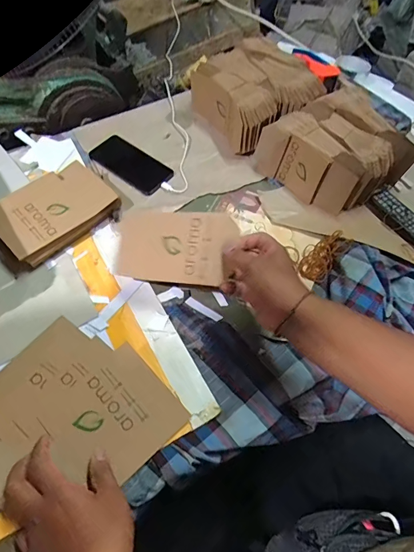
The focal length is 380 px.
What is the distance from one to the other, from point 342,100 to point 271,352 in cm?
48.6

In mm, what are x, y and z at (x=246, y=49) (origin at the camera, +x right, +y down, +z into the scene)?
(84, -477, 800)

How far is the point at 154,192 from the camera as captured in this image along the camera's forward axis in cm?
72.6

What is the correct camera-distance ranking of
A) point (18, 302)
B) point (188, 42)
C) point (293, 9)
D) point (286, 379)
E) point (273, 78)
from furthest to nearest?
point (293, 9) → point (188, 42) → point (273, 78) → point (18, 302) → point (286, 379)

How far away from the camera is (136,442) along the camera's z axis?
1.510 ft

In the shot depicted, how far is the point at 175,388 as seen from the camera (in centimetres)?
50.9

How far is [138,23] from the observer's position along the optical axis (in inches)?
45.66

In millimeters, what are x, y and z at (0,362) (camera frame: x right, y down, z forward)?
(-291, 122, 537)

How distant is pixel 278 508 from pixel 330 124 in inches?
25.82

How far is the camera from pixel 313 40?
2041 mm

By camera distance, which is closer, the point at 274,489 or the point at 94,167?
the point at 274,489

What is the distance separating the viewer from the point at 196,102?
2.640 feet

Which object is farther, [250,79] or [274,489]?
[250,79]

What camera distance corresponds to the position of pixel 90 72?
82.2 cm

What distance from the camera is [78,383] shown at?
48.2cm

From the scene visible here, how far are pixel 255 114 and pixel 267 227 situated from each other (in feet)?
0.69

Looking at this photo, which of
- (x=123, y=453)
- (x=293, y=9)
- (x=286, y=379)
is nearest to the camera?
(x=123, y=453)

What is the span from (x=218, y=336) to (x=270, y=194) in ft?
1.00

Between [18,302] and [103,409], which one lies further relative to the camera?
[18,302]

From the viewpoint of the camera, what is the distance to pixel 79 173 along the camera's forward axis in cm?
69.2

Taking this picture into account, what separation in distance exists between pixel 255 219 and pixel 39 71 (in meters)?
0.57

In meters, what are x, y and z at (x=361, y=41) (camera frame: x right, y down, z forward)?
(0.817, -1.244, 2.013)

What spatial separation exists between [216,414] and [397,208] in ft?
1.61
